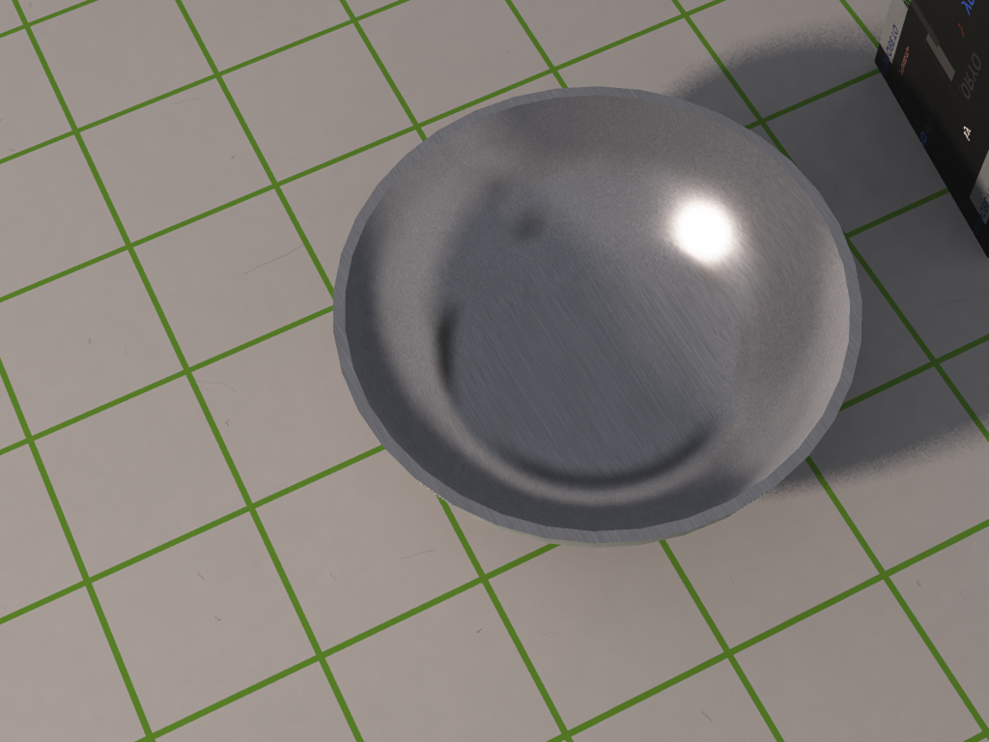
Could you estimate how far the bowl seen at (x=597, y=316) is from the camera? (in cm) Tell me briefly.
About 45.4 cm.
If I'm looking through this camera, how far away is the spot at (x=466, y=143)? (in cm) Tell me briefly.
Close to 44.1 cm.
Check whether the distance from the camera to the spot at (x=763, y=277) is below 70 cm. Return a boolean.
True
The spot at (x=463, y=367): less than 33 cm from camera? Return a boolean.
False
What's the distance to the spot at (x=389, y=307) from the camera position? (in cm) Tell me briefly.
43.5 cm.
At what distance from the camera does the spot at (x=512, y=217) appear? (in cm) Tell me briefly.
It's 45.7 cm away.
